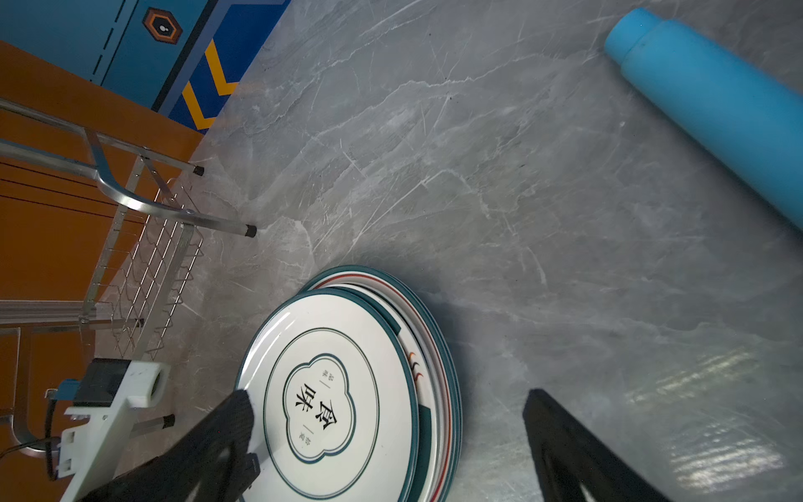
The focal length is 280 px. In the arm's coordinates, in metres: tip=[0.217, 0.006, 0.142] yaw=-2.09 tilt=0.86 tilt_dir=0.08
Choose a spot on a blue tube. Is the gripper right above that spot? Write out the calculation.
Blue tube: pixel (717, 108)
Where the gripper would land: (489, 351)
Error right in the picture ≈ 0.126 m
Error up in the picture ≈ 0.119 m
Picture right, in the arm's axes = (cos(yaw), sin(yaw)) = (cos(-2.09), sin(-2.09)) = (-0.496, -0.868)
Picture up, in the arm's axes = (-sin(yaw), cos(yaw)) = (0.868, -0.496)
Move = error right * picture right + error up * picture up = 0.126 * (-0.496, -0.868) + 0.119 * (0.868, -0.496) = (0.041, -0.168) m
Target = tip + move = (0.217, 0.006) + (0.041, -0.168) = (0.258, -0.162) m
Length of the move = sqrt(0.041^2 + (-0.168)^2) = 0.173 m
Lined up (within 0.02 m)? 0.173 >= 0.02, so no
